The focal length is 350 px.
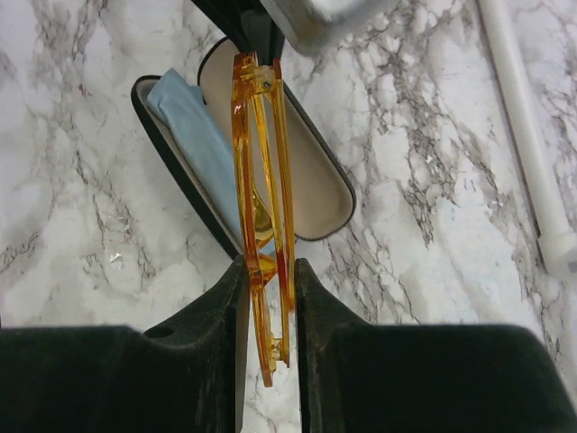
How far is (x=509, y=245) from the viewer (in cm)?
37.3

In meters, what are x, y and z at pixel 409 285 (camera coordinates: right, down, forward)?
(0.115, 0.065, 0.344)

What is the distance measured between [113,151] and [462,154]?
346mm

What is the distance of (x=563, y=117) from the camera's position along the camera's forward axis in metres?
0.412

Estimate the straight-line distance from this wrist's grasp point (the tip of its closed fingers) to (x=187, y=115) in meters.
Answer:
0.146

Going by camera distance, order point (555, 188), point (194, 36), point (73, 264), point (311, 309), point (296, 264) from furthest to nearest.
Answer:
point (555, 188) > point (194, 36) > point (73, 264) > point (296, 264) > point (311, 309)

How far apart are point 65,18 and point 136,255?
8.80 inches

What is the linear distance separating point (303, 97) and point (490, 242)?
0.245 meters

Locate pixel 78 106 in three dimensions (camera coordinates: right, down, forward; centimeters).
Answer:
(-18.6, -9.8, 30.6)

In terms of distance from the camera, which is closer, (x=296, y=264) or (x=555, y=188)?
(x=296, y=264)

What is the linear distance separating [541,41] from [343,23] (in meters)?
0.454

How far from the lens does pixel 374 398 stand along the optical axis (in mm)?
30

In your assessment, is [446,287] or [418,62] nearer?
[446,287]

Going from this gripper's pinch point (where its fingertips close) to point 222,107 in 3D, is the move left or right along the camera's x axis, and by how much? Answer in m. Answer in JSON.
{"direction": "left", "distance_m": 0.045}

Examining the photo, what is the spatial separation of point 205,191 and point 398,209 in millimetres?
203

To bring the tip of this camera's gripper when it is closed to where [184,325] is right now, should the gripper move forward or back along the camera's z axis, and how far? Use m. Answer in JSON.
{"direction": "back", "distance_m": 0.071}

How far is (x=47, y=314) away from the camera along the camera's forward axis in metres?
0.279

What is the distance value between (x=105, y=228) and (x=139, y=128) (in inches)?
3.66

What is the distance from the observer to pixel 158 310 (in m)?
0.296

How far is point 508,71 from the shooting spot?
380 millimetres

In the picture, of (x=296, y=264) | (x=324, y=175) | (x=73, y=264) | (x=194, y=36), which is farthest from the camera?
(x=194, y=36)

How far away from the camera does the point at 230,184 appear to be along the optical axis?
241 millimetres

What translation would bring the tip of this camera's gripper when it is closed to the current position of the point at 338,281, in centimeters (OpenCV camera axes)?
(5.0, 3.9, 18.1)

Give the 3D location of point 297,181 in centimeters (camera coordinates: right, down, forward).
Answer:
(0.4, -2.7, 26.0)

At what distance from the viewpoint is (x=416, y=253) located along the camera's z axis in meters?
0.350

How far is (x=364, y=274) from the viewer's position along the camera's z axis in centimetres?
33.6
